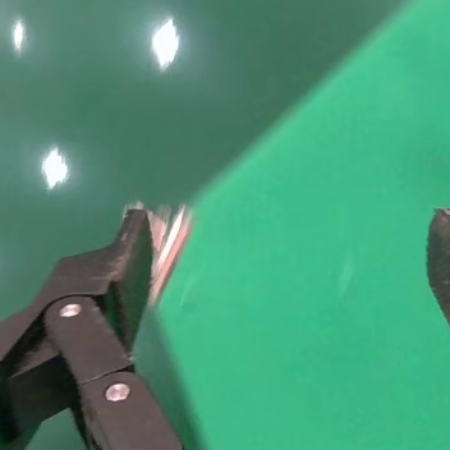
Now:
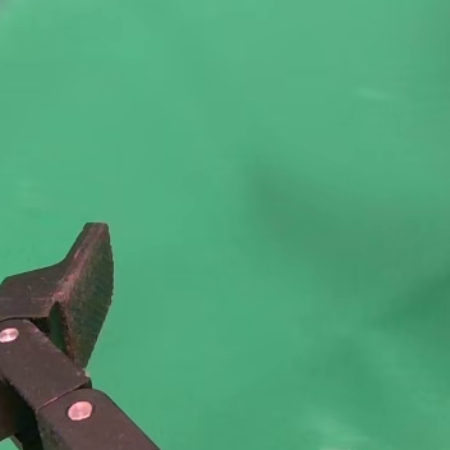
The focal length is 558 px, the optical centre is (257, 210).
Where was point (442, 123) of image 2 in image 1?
out of view
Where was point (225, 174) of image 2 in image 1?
out of view
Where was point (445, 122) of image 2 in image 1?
out of view
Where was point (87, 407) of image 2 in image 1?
on the gripper
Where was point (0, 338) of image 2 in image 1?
on the gripper
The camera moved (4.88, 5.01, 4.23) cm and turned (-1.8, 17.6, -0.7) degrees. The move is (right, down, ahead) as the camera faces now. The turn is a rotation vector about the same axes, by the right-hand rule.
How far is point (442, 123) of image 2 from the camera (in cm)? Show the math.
Same point in image 1: out of view, so can't triangulate
Estimated depth ~ 23.4 cm
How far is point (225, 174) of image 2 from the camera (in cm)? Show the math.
Same point in image 1: out of view, so can't triangulate
Estimated depth ~ 27.0 cm
